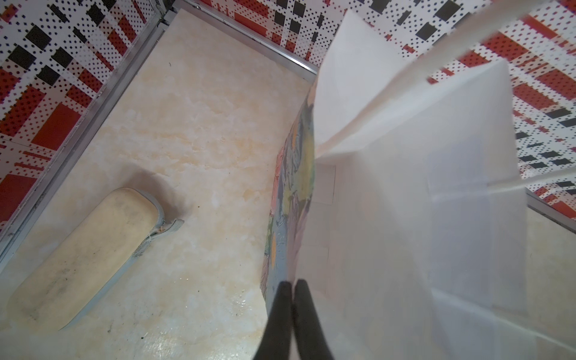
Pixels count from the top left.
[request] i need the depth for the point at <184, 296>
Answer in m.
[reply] It's 0.301m away.
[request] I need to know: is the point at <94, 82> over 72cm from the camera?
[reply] Nope.
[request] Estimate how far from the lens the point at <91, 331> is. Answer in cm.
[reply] Approximately 27.3cm.
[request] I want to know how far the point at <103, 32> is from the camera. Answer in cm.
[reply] It's roughly 32.9cm from the lens.
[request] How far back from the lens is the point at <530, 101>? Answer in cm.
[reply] Roughly 32.5cm.
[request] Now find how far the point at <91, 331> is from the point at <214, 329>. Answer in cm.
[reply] Around 16.0cm.
